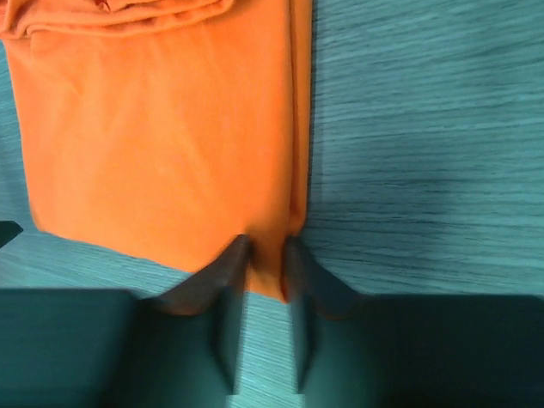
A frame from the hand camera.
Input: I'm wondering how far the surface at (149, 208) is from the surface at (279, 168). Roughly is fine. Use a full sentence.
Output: The surface at (279, 168) and the surface at (149, 208) are 83 millimetres apart.
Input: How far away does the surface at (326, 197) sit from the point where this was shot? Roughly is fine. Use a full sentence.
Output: The camera's distance to the surface at (326, 197) comes out to 140 millimetres.
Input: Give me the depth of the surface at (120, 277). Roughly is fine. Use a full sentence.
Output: The camera is separated from the surface at (120, 277) by 240 millimetres.
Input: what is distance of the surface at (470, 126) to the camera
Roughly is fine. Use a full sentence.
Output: The surface at (470, 126) has a depth from the camera of 108 millimetres.
